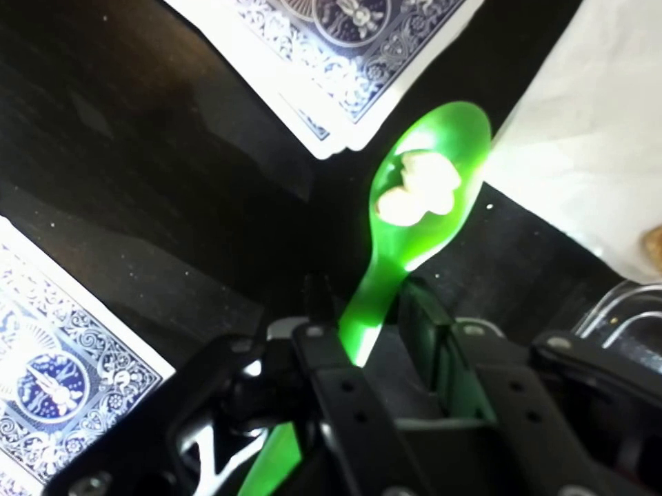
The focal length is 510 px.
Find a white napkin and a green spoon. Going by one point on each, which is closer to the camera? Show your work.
White napkin: pixel (605, 159), depth: about 17.2 cm
Green spoon: pixel (452, 131), depth: about 15.2 cm
Compare the depths: 15.2 < 17.2
Closer to the camera: green spoon
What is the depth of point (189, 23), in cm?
16.2
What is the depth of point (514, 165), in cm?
17.1
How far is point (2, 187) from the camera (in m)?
0.165
